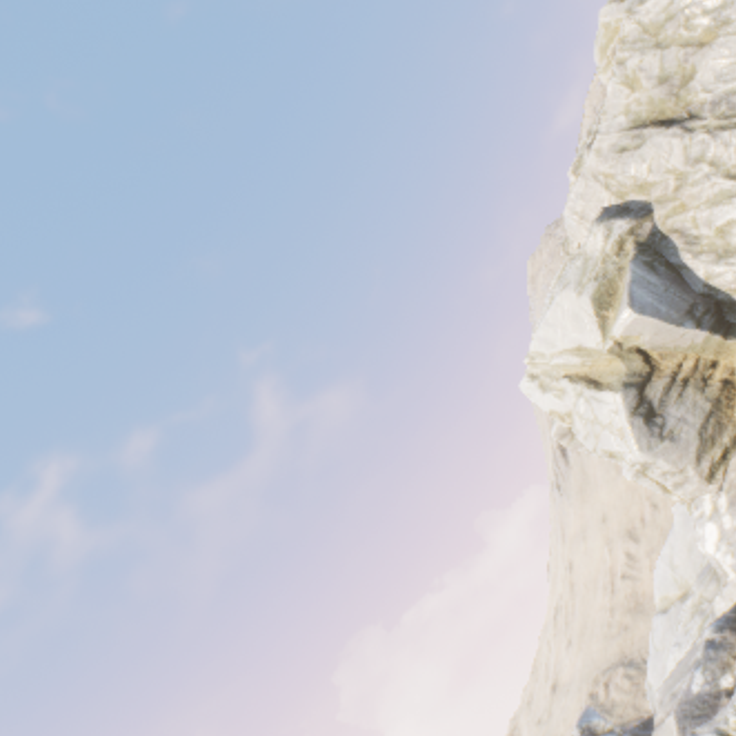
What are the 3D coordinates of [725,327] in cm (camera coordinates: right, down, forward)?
(1136, -146, 2318)

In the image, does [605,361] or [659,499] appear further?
[659,499]

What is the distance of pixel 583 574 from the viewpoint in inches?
2399

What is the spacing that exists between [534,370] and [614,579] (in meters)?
27.9

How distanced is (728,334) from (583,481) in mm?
46278

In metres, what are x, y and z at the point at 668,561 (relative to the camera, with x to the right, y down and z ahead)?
(13.17, 8.17, 33.01)

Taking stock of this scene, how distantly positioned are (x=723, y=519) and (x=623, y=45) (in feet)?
52.3

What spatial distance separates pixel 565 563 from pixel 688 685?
47681 mm

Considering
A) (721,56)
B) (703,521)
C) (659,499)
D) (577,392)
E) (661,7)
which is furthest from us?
(659,499)

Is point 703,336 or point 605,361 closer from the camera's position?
point 703,336

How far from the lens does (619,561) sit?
172 feet

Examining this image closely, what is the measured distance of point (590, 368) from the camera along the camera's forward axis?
88.7 feet

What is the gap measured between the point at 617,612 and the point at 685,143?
35.9 metres

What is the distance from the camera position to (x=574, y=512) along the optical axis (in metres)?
68.2

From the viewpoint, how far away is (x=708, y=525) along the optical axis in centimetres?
2441

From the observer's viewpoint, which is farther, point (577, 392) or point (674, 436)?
point (577, 392)

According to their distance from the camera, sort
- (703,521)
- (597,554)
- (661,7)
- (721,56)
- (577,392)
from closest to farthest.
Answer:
(721,56) < (661,7) < (703,521) < (577,392) < (597,554)

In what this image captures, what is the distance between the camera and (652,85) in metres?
23.2

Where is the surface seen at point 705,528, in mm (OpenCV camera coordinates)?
(11021, 4987, 24499)

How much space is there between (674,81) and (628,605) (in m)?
35.8

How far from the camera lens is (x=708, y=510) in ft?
80.7

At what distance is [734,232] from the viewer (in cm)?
2160

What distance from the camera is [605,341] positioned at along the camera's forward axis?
25.0m
